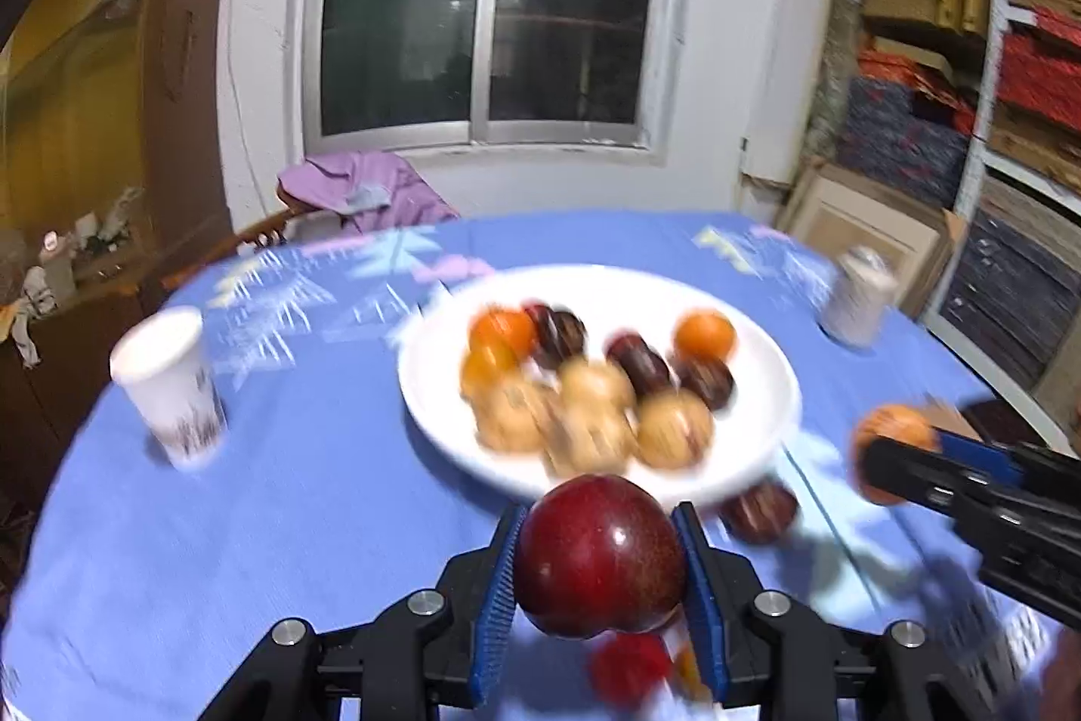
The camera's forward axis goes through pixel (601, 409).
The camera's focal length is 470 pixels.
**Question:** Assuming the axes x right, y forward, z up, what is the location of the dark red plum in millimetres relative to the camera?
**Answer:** (0, 91, -35)

